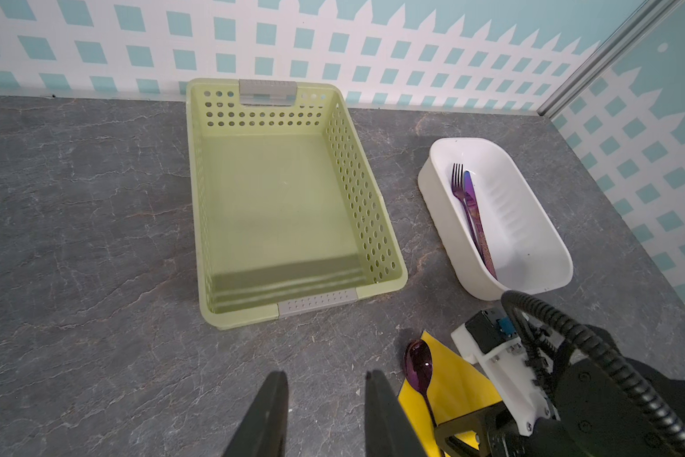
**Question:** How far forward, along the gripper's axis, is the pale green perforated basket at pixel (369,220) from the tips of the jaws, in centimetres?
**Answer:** around 28.0 centimetres

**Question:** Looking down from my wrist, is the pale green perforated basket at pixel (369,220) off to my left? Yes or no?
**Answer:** no

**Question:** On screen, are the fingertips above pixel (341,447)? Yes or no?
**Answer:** yes

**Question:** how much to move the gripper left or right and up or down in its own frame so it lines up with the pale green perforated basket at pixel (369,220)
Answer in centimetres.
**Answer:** right by 6.1 centimetres and down by 8.5 centimetres

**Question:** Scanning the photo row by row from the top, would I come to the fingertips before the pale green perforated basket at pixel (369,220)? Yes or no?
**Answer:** no

